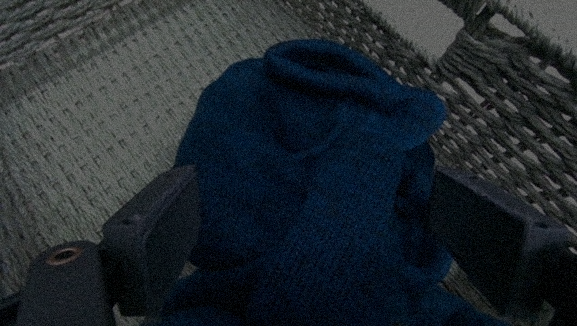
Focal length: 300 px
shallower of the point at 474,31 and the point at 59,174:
the point at 474,31
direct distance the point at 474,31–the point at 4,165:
31.1 cm
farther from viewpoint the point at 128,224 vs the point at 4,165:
the point at 4,165
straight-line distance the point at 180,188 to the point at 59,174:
19.1 cm
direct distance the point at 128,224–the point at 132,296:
1.7 cm
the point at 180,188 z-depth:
8.3 cm
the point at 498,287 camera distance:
7.1 cm
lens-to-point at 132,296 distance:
6.7 cm
